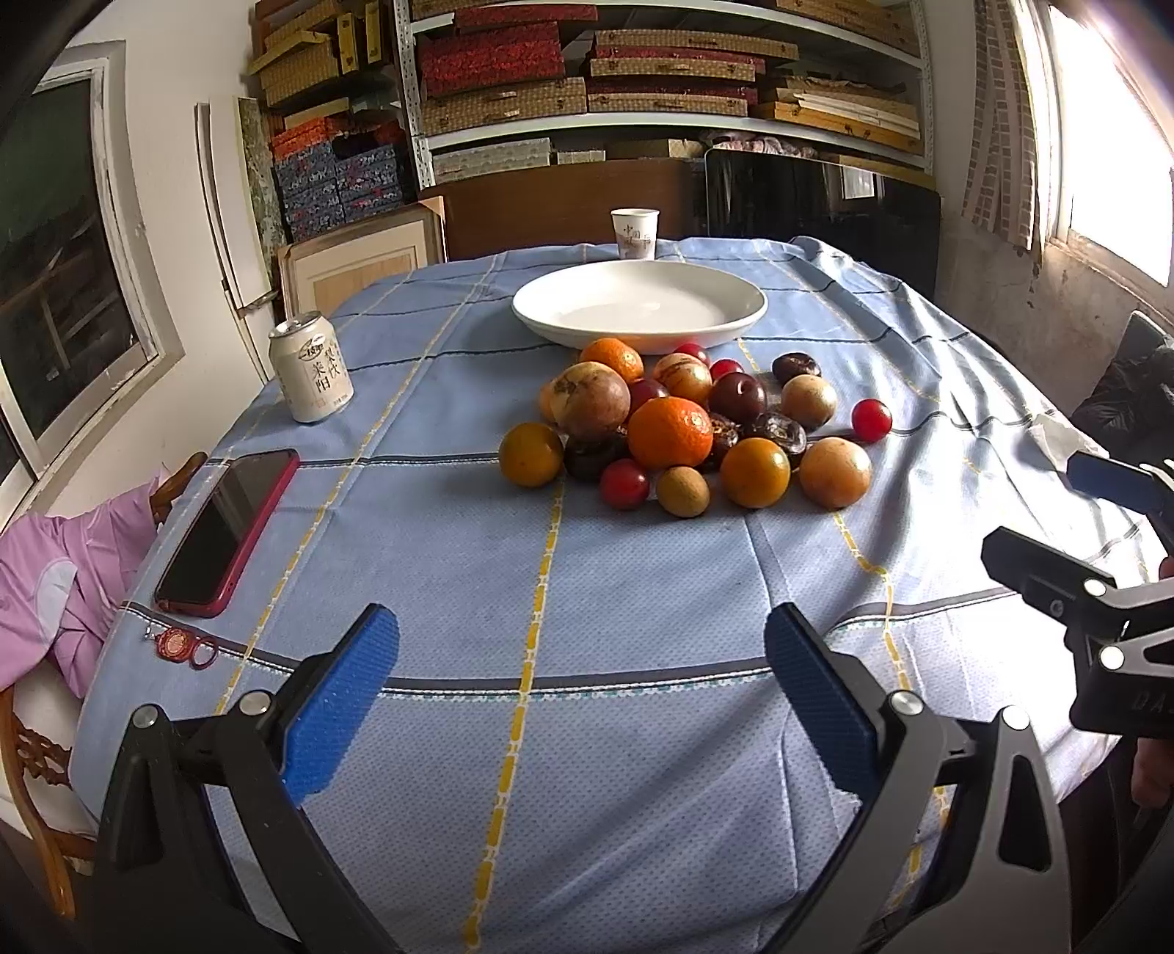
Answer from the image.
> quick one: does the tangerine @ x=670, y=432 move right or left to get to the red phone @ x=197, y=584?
Left.
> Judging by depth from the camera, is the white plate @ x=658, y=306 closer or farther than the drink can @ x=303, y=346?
Farther.
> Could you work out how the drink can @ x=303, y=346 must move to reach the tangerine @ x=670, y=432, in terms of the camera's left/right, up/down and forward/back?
27.7 centimetres right, then 8.9 centimetres down, then 8.5 centimetres back.
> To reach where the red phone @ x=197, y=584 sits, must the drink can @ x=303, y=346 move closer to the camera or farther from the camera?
Closer.
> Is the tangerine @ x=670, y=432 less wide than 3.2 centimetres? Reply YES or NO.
NO.
